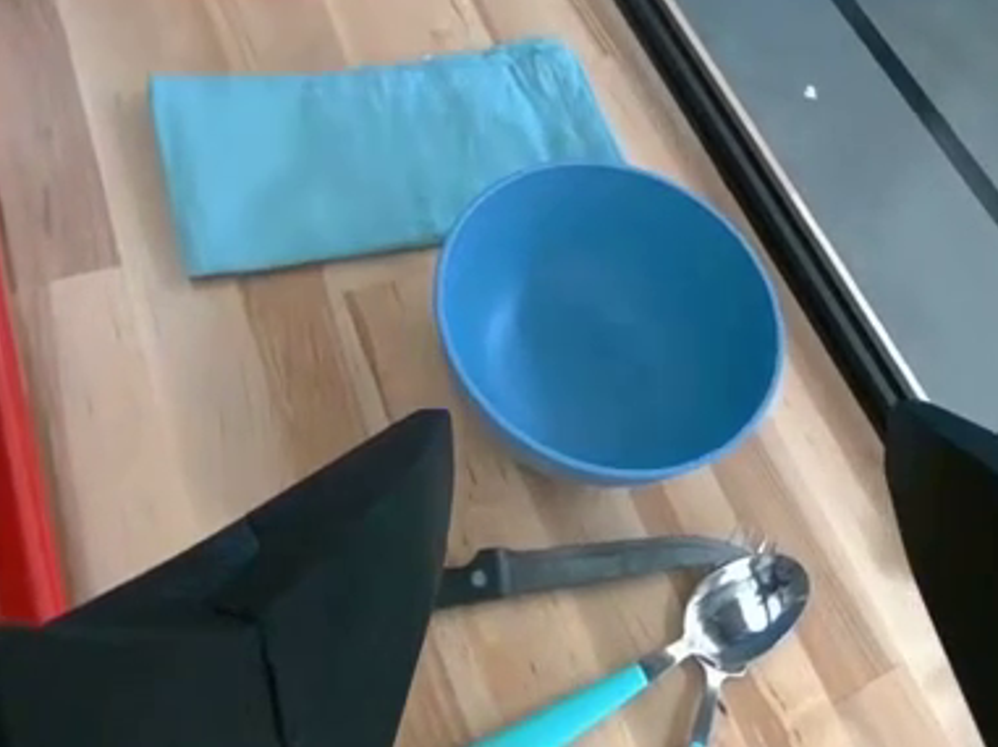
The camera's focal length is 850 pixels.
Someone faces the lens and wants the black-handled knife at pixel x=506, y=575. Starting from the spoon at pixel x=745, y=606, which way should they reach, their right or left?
right
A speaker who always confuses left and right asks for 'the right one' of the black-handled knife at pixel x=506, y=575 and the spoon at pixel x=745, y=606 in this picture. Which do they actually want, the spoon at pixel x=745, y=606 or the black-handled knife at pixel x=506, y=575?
the black-handled knife
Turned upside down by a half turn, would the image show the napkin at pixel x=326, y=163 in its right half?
yes
